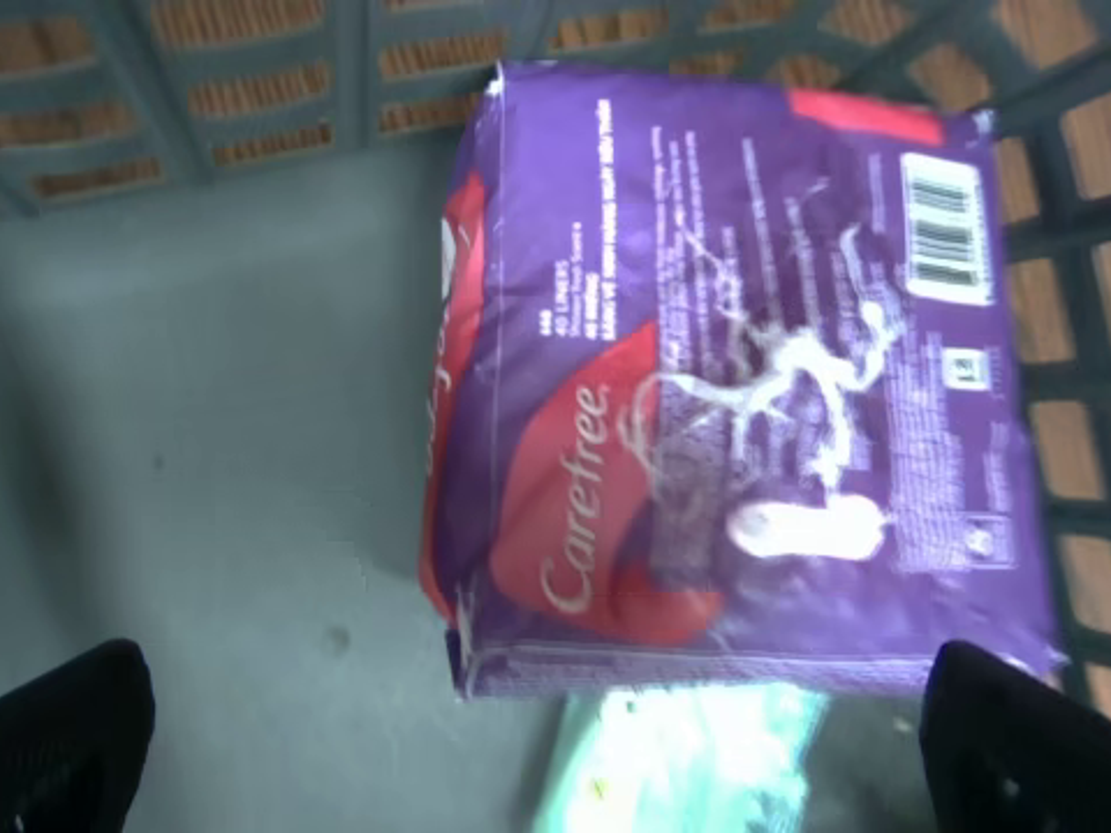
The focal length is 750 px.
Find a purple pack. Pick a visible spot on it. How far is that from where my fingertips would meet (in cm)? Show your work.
Where the fingertips would meet: at (516, 685), depth ≈ 9.5 cm
Purple pack: at (730, 507), depth ≈ 13.1 cm
Ahead = object depth - fingertip depth = 13.1 - 9.5 = 3.6 cm
Right of the fingertips ≈ 3.7 cm
Down from the fingertips ≈ -1.8 cm
Total distance = √(ahead² + right² + down²) = √(3.6² + 3.7² + (-1.8)²) = 5.5 cm
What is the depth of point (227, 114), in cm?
14.4
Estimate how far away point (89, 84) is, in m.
0.121
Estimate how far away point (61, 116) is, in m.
0.128
